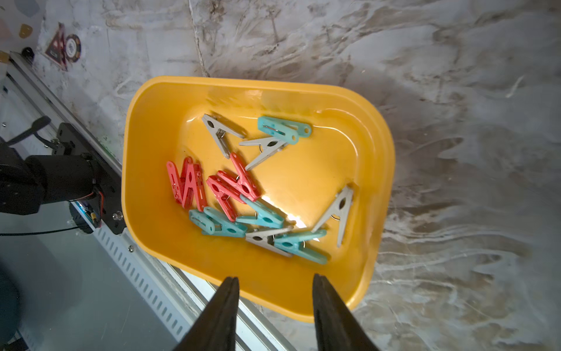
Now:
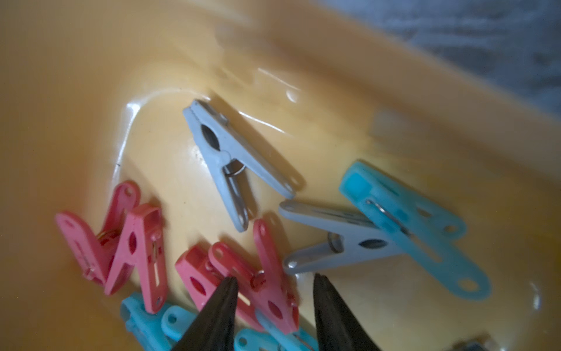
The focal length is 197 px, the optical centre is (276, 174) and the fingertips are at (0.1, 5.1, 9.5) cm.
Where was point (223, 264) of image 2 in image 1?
[224, 176]
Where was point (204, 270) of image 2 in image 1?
[217, 181]
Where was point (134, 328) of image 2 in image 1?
[193, 218]
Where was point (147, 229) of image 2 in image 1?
[195, 170]
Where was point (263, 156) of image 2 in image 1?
[231, 127]
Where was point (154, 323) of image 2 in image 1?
[201, 213]
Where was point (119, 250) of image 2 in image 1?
[186, 181]
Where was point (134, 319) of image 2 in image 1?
[193, 214]
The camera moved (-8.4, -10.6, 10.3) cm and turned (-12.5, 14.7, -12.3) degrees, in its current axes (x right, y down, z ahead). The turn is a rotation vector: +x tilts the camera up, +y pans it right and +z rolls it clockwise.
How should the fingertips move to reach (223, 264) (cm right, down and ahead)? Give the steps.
In image 1: (224, 176)
Lens distortion: small
Corrected for the turn = (224, 176) rotated by (12.5, -14.7, 12.3) degrees = (168, 111)
Parallax in y = 111 - 264 = -153 px
Pixels from centre = 111 - 174 = -63 px
Depth = (focal length * move down - pixels from centre * move ahead) / parallax = (197 * (-10.6) - (-63) * 10.3) / (-153) = (-2088.2 - (-648.9)) / (-153) = -1439.3 / (-153) = 9.4 cm
Right of the camera ~ -2.6 cm
Down from the camera ~ 4.0 cm
Offset = (right, down, depth) - fingertips = (-2.6, 4.0, 9.4) - (0.1, 5.1, 9.5) = (-2.7, -1.1, -0.1) cm
Between the fingers? maybe
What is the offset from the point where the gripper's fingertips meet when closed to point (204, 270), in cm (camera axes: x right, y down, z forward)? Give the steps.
In image 1: (217, 181)
Lens distortion: small
Corrected for the turn = (217, 181) rotated by (12.5, -14.7, 12.3) degrees = (159, 115)
Parallax in y = 115 - 270 = -155 px
Pixels from centre = 115 - 174 = -59 px
Depth = (focal length * move down - pixels from centre * move ahead) / parallax = (197 * (-10.6) - (-59) * 10.3) / (-155) = (-2088.2 - (-607.7)) / (-155) = -1480.5 / (-155) = 9.6 cm
Right of the camera ~ -3.5 cm
Down from the camera ~ 4.3 cm
Offset = (right, down, depth) - fingertips = (-3.5, 4.3, 9.6) - (0.1, 5.1, 9.5) = (-3.6, -0.8, 0.1) cm
Between the fingers? maybe
